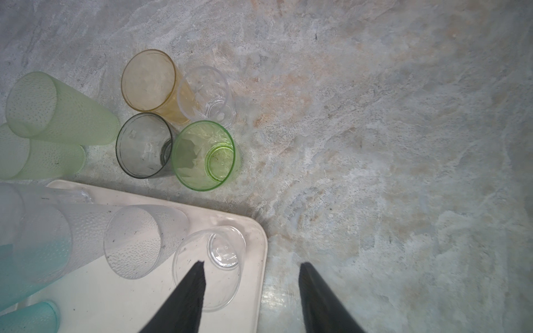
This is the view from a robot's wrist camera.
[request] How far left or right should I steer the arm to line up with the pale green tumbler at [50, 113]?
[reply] Left by 233 millimetres
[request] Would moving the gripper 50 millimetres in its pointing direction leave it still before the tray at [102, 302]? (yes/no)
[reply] Yes
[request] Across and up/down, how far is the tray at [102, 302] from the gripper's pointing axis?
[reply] Left by 229 millimetres; down by 219 millimetres
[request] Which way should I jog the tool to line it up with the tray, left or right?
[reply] Left
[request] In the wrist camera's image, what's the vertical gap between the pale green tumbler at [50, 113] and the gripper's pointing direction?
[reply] Up by 41 millimetres
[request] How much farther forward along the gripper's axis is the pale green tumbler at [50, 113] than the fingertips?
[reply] 162 millimetres
